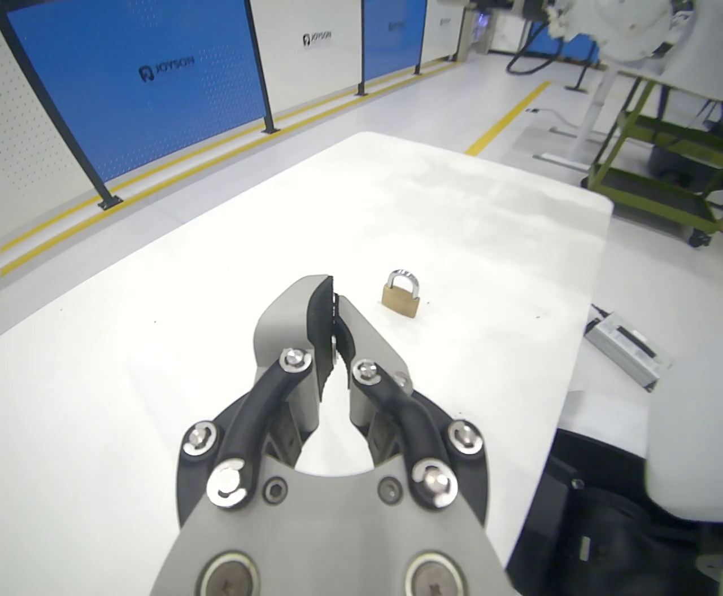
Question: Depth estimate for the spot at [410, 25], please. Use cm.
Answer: 318.0 cm

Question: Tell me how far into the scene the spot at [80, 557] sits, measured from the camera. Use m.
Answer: 0.183 m

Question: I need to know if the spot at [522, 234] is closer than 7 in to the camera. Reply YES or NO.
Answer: NO

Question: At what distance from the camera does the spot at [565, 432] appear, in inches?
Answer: 19.4 in

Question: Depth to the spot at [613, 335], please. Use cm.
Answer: 90.1 cm

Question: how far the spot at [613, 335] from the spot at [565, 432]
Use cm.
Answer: 68.6 cm

